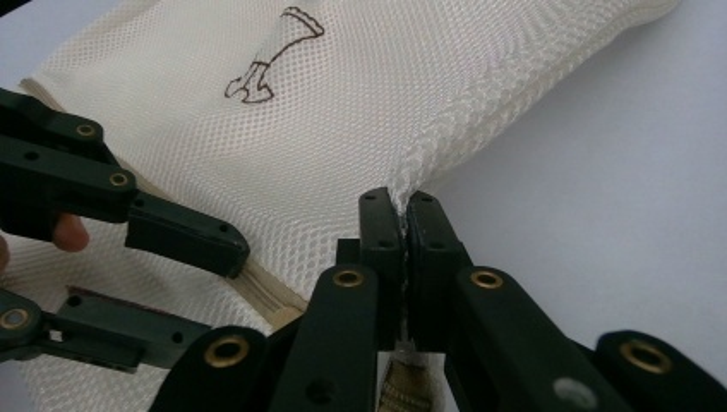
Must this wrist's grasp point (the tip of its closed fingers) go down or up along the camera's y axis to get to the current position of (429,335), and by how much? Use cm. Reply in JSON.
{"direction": "down", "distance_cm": 2.1}

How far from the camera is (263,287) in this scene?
0.471ft

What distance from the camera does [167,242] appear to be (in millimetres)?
135

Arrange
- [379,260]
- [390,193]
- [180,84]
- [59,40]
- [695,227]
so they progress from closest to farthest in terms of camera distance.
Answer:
[379,260]
[390,193]
[695,227]
[180,84]
[59,40]

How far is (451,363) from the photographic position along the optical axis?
0.241 ft

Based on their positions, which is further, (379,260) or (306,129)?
(306,129)

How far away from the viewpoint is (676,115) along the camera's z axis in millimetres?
177

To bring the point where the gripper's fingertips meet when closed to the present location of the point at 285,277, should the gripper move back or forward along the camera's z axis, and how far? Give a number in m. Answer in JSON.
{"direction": "forward", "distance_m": 0.029}

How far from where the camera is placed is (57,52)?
307mm

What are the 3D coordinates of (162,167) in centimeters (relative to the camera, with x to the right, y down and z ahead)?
(-11.6, -2.2, 21.5)

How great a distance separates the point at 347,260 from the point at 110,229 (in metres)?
0.16

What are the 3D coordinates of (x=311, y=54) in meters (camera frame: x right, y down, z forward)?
(-0.032, -0.094, 0.230)

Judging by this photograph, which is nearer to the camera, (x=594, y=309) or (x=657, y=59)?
(x=594, y=309)

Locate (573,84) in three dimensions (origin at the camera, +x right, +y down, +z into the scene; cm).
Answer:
(11.3, -6.5, 19.9)

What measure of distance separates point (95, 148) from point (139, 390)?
9.8 cm

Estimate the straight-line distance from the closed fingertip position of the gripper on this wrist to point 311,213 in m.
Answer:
0.07

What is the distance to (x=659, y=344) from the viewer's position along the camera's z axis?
57 millimetres

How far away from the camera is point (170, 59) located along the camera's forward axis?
28.5 cm

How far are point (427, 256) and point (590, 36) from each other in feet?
0.45

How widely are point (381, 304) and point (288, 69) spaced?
7.49 inches

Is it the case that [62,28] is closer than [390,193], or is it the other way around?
[390,193]

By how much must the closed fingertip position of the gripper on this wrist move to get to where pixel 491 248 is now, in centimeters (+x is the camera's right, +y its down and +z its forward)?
(4.5, 1.1, 4.4)

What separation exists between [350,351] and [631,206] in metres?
0.15

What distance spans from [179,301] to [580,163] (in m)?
0.19

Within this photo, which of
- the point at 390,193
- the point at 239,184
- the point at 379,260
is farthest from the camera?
the point at 239,184

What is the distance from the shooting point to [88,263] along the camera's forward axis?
17.6cm

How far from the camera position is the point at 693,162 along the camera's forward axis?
0.16 metres
